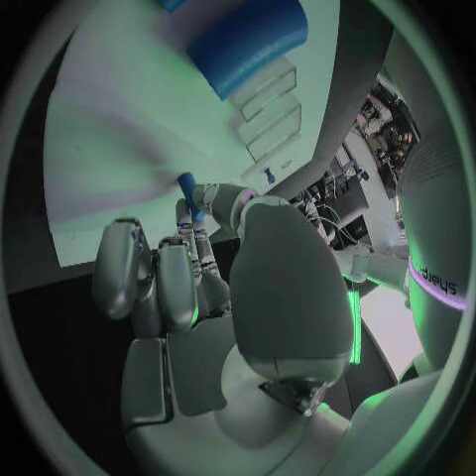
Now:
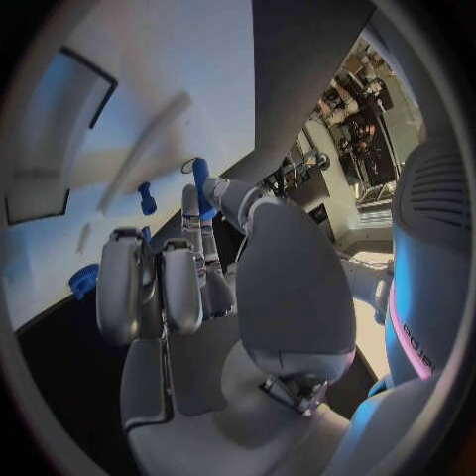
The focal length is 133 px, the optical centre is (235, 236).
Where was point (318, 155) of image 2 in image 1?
[356, 166]
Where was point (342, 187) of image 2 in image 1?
[382, 200]
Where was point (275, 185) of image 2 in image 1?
[318, 195]
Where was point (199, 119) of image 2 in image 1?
[297, 141]
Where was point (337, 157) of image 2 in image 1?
[376, 168]
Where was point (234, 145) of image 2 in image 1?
[303, 156]
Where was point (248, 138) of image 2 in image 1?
[310, 152]
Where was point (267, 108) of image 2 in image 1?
[322, 135]
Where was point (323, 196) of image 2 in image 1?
[362, 208]
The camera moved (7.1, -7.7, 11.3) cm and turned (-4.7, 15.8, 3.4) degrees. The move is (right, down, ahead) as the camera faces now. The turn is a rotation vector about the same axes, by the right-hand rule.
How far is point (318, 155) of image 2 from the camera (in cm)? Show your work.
Same point in image 1: (356, 166)
Lens distortion: too large to triangulate
Depth by eye ≈ 110.8 cm
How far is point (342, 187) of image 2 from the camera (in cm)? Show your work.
Same point in image 1: (382, 200)
Lens distortion: too large to triangulate
Depth by eye ≈ 209.8 cm
